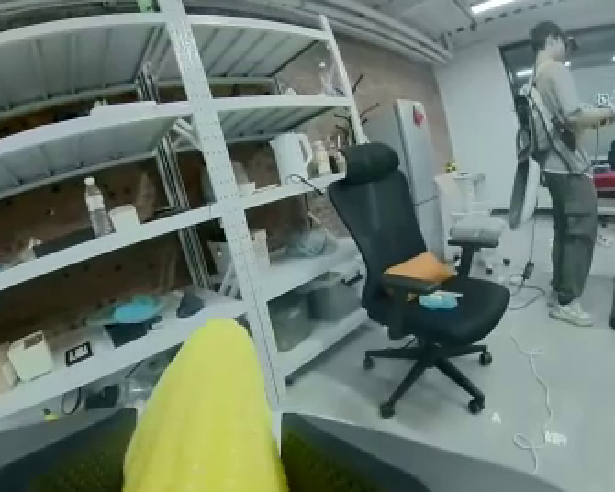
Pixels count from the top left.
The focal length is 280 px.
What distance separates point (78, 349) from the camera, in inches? 30.1 inches
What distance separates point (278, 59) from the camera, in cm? 164.7 centimeters
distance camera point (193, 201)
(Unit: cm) 153.4 centimeters
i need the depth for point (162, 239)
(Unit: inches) 56.8 inches
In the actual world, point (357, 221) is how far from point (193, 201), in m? 0.929 meters
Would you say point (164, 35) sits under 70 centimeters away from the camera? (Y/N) N
